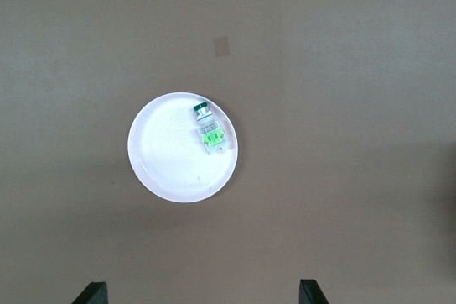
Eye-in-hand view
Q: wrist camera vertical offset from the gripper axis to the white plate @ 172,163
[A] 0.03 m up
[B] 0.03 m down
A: [A]
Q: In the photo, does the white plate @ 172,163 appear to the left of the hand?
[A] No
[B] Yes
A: [B]
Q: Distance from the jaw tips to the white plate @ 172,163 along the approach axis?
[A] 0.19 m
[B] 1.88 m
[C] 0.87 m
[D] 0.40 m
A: [D]
